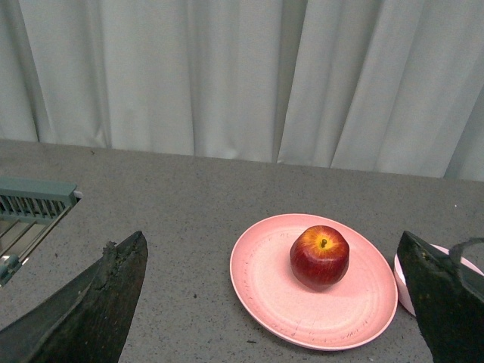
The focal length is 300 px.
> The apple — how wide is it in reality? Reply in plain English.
Somewhere near 3.2 in.
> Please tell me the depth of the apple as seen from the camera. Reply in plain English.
It's about 15.3 in away.
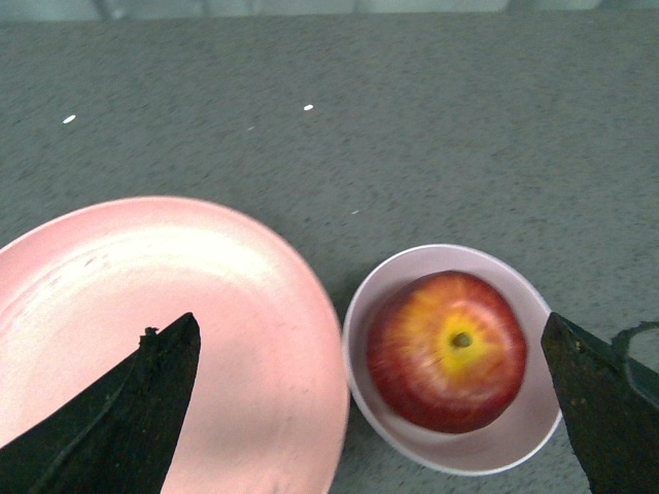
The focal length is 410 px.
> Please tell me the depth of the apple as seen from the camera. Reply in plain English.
It's about 7.6 in away.
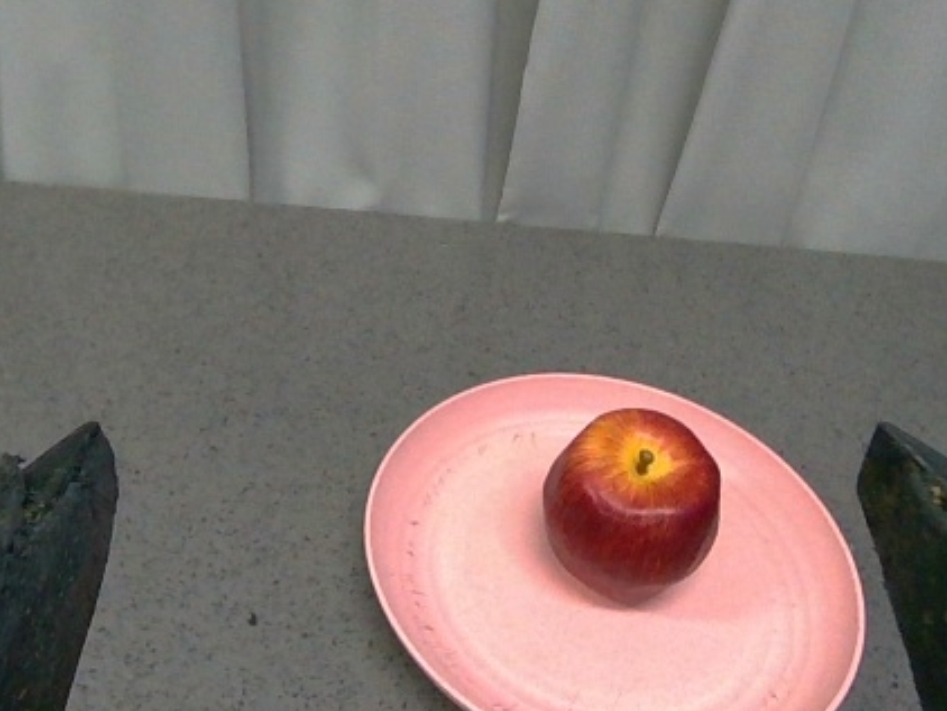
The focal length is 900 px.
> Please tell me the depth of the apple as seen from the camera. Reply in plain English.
It's about 15.1 in away.
